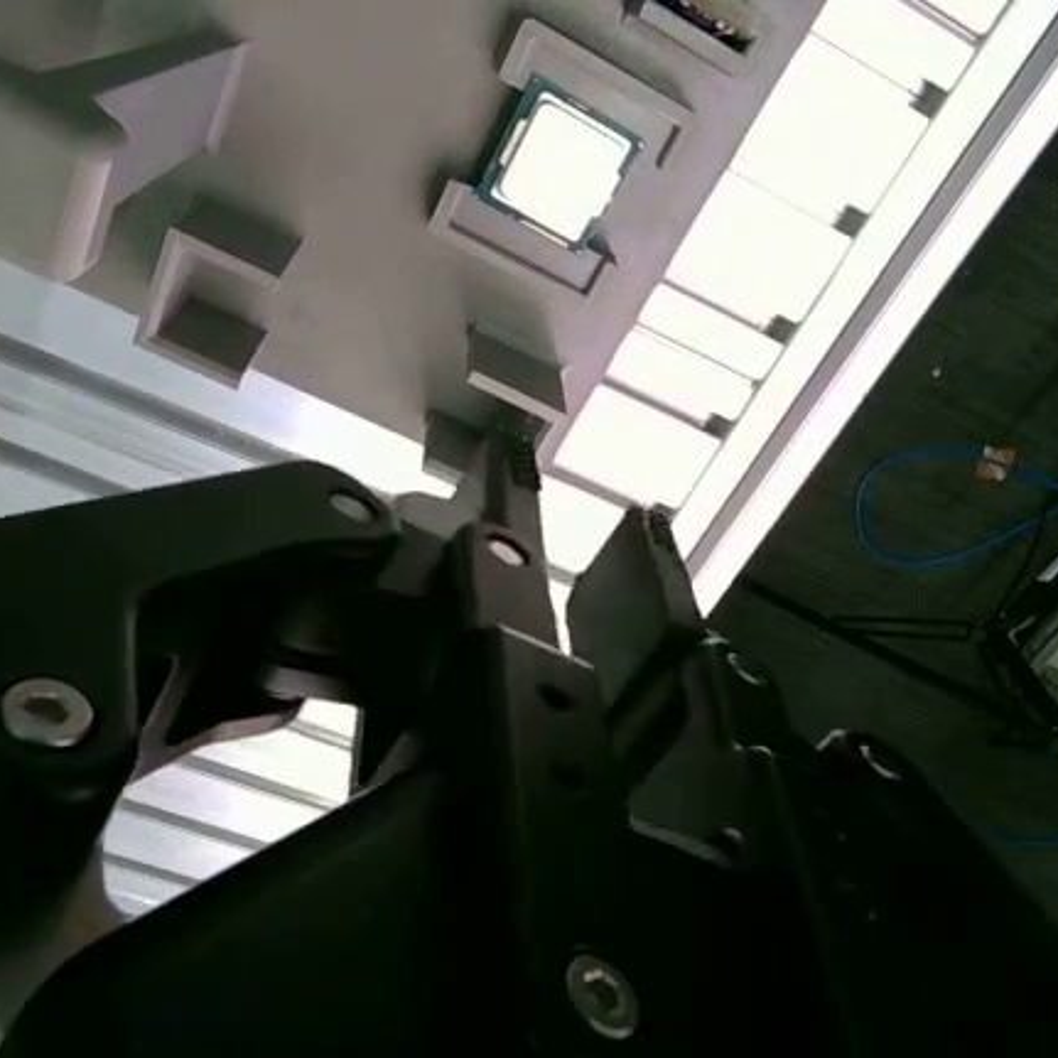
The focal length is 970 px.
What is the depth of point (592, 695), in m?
0.097
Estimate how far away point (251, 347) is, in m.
0.309
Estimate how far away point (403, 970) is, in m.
0.068
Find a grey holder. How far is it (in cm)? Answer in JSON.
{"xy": [23, 160], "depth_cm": 16.3}
